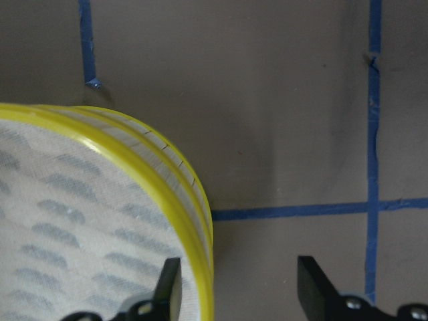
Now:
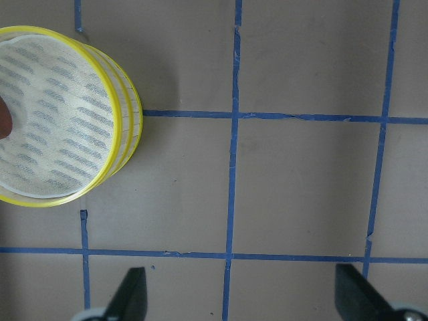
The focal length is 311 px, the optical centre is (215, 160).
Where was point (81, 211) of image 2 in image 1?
out of view
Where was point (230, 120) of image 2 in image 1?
[364, 214]
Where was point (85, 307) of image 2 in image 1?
out of view
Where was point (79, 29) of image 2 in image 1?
[93, 83]
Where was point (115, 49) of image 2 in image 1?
[158, 111]
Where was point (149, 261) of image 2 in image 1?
out of view
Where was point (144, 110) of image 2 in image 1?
[215, 212]
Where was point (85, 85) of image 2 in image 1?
[122, 209]
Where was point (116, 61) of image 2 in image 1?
[161, 131]
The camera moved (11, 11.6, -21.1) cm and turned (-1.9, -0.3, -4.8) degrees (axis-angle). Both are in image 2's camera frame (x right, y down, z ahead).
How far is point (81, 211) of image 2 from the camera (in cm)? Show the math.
Match in image 1: out of view, so can't triangulate
Estimated depth ≈ 52.2 cm
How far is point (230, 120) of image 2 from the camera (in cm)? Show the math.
Match in image 1: (364, 214)
Lens distortion: small
Corrected for the turn = (364, 214) rotated by (1.9, 0.3, 4.8) degrees = (361, 216)
Parallax in x = 361 − 230 = 131 px
Pixels from centre = 361 − 215 = 146 px
Depth = (focal length × move right − pixels from centre × move ahead) ÷ parallax = (311 × 11 − 146 × (-21.1)) ÷ 131 = (3421 − (-3080.6)) ÷ 131 = 6501.6 ÷ 131 = 49.6 cm
